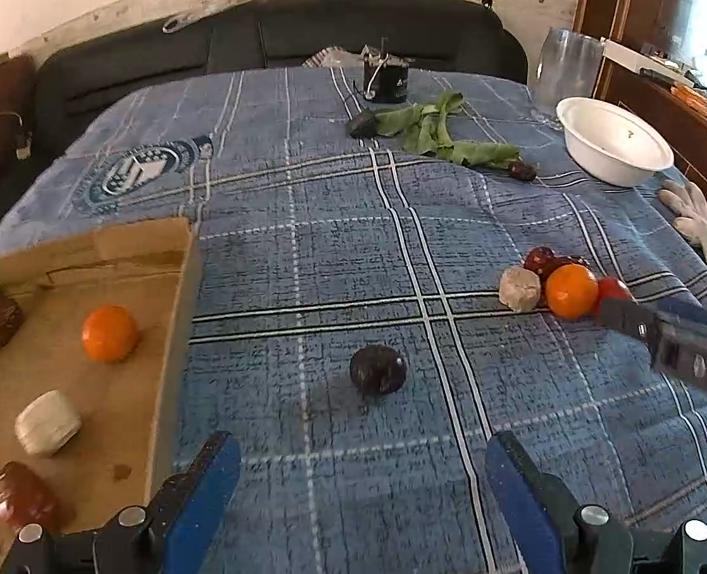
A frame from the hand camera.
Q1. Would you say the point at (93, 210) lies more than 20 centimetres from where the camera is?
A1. Yes.

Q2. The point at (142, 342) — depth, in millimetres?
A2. 197 millimetres from the camera.

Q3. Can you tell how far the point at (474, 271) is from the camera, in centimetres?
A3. I'd estimate 24.8 centimetres.

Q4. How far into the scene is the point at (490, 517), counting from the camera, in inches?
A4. Around 5.5 inches.

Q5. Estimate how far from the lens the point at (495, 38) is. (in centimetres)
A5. It's roughly 107.2 centimetres from the lens.

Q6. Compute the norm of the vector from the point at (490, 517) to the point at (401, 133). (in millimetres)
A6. Roughly 358 millimetres in a straight line.

